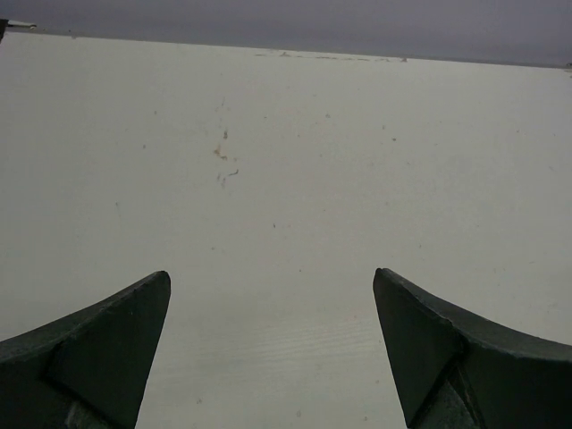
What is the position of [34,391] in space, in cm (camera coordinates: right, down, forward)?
(-5.1, 3.4, 6.8)

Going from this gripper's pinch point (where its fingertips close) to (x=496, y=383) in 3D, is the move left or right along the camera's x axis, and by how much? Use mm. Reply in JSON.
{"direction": "right", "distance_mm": 46}

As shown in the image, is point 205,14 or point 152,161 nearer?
point 152,161

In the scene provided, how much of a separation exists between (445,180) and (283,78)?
0.300 meters

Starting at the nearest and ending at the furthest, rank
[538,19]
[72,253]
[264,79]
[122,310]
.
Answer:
[122,310]
[72,253]
[264,79]
[538,19]

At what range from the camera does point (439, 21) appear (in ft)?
2.113

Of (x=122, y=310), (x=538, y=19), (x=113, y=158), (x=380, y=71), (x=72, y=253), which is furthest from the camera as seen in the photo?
(x=538, y=19)

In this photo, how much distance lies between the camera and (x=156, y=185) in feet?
1.382

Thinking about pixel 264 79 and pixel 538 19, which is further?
pixel 538 19

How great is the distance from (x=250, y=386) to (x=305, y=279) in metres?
0.124

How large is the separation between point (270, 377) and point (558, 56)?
0.899 m

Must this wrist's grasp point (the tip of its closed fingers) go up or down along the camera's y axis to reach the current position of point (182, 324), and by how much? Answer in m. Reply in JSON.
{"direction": "down", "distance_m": 0.083}

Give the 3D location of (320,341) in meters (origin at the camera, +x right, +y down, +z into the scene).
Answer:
(0.030, 0.129, 0.361)

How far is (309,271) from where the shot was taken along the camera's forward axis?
15.72 inches

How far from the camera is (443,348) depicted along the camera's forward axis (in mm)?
83

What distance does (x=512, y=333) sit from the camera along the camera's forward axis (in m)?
0.080

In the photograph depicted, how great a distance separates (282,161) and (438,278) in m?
0.249

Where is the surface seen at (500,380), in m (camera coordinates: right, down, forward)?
(0.037, 0.029, 0.062)

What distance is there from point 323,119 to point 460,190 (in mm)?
229

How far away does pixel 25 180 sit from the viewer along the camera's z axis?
394 mm

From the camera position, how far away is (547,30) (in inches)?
27.58

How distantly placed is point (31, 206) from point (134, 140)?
0.139 metres

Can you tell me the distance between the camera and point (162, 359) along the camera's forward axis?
326 mm

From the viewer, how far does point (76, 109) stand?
460mm

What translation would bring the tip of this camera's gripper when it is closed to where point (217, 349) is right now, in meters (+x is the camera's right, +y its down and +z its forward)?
(-0.065, 0.104, 0.192)

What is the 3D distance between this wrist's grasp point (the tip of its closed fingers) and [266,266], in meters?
0.247

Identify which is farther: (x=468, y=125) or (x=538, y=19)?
(x=538, y=19)
